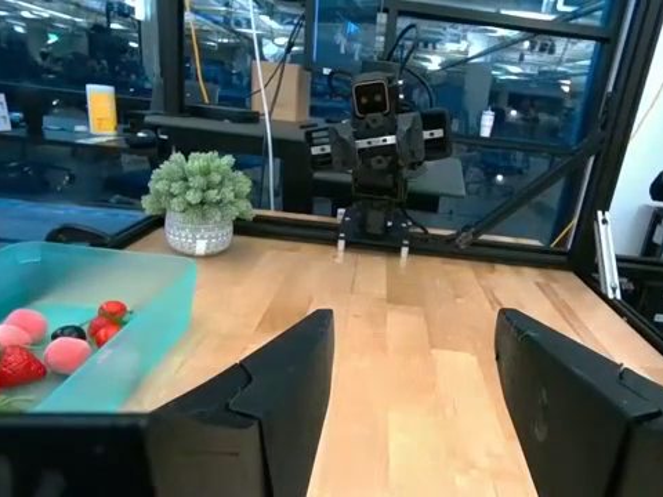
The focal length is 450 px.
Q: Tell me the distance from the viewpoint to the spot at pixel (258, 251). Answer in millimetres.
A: ~713 millimetres
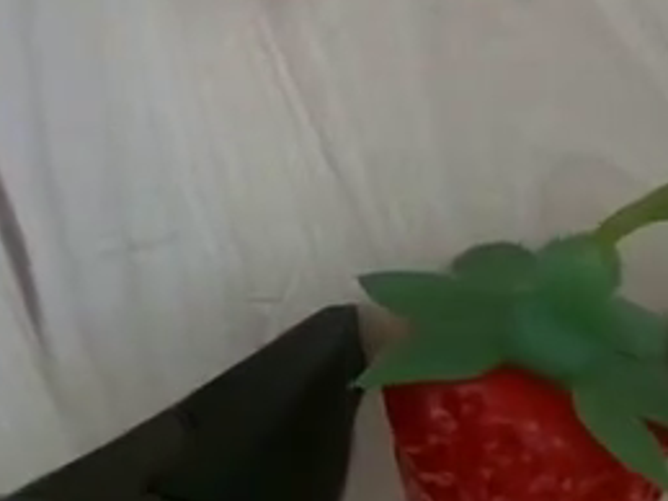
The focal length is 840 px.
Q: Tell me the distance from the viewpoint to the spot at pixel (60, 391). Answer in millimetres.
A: ~113 millimetres
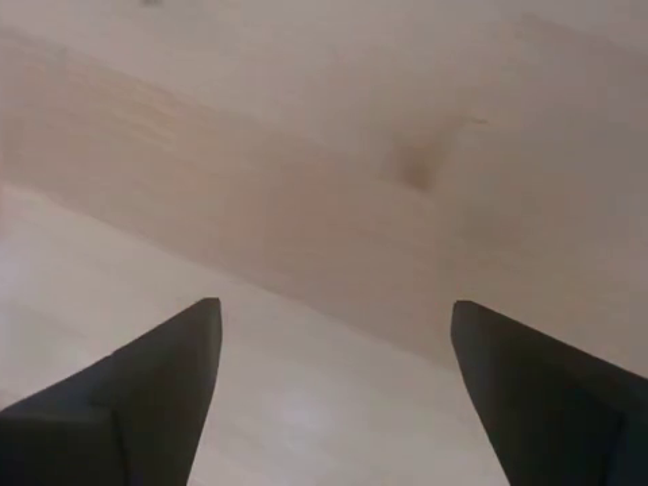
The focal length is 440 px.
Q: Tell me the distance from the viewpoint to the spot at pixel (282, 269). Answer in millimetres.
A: ~137 millimetres
